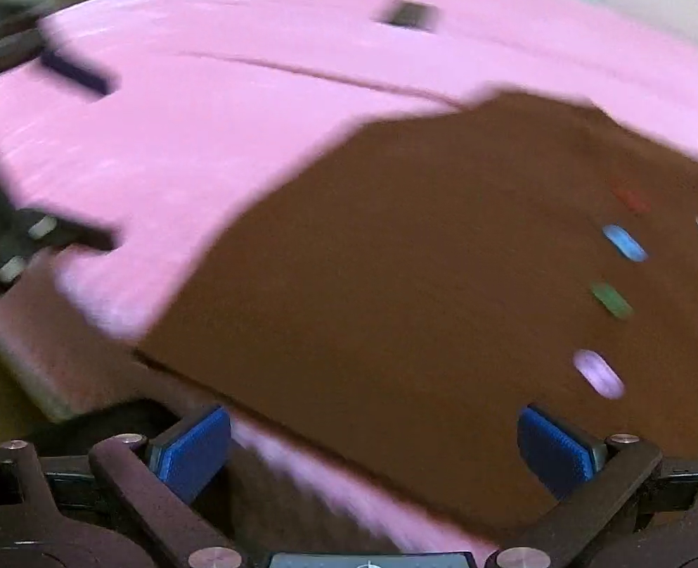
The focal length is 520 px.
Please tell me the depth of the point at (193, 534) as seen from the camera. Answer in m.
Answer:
0.063
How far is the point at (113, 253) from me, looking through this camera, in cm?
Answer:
29.2
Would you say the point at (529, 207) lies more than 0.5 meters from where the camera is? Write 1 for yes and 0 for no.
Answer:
0
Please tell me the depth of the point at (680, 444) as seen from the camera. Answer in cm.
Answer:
19.5
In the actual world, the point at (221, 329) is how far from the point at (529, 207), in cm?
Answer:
21.4
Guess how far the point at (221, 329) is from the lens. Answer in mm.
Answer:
244
